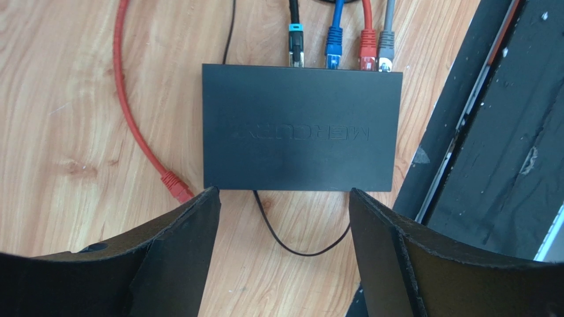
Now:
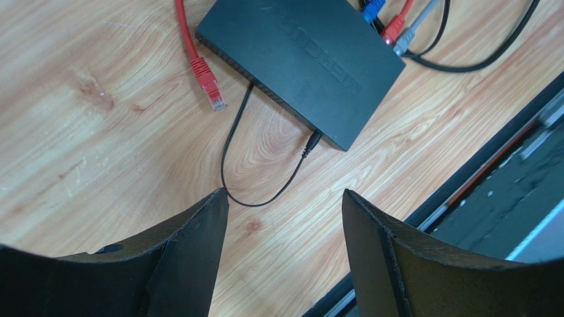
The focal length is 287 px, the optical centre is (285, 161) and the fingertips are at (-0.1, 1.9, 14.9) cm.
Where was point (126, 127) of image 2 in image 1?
[115, 181]
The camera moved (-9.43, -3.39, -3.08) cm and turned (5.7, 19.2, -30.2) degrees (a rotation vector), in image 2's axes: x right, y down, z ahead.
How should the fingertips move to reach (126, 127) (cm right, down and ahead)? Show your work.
In image 1: (115, 181)
Lens distortion: small
Corrected for the turn = (115, 181) rotated by (-5.7, -19.2, 30.2) degrees = (-38, 72)
Disparity in x = -38 - 126 = -164 px
Pixels from centre = -38 - 285 = -323 px
Depth = (focal length * move right - pixels from centre * move ahead) / disparity = (287 * (-9.43) - (-323) * (-3.08)) / (-164) = (-2706.41 - 994.84) / (-164) = -3701.25 / (-164) = 22.6 cm
Right of the camera ~ -12.7 cm
Down from the camera ~ -2.7 cm
From the fingertips = (right, down, depth) - fingertips = (-12.7, -2.7, 22.6) - (-0.1, 1.9, 14.9) = (-12.6, -4.6, 7.7) cm
If I closed now, would that point be between the fingertips? no
